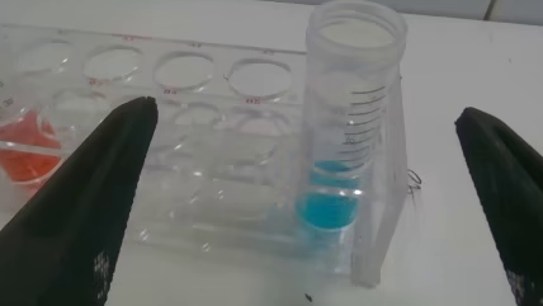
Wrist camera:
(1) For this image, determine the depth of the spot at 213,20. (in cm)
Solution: 35.4 centimeters from the camera.
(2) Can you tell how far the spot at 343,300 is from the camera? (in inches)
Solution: It's 7.5 inches away.
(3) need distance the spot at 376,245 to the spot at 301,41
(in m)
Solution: roughly 0.188 meters
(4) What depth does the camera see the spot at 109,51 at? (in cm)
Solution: Approximately 33.4 centimeters.
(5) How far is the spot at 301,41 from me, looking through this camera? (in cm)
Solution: About 33.5 centimeters from the camera.
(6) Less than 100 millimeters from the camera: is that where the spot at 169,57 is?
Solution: no
